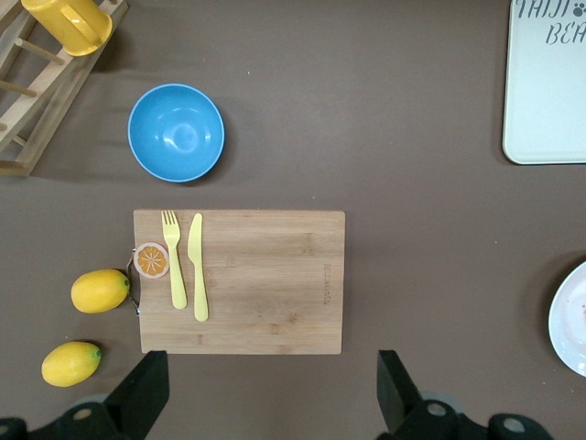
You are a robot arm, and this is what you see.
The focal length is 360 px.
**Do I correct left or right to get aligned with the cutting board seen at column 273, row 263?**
Left

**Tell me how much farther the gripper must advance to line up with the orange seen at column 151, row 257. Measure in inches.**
15.4 in

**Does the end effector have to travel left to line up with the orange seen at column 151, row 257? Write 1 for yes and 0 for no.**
1

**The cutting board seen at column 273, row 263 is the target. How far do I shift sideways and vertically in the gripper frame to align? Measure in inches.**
Left by 1.0 in / down by 1.4 in

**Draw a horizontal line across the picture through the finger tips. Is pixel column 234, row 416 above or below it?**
Below

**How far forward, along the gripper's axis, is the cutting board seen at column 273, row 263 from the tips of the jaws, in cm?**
39.7 cm

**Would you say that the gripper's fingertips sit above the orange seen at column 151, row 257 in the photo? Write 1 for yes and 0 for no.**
0

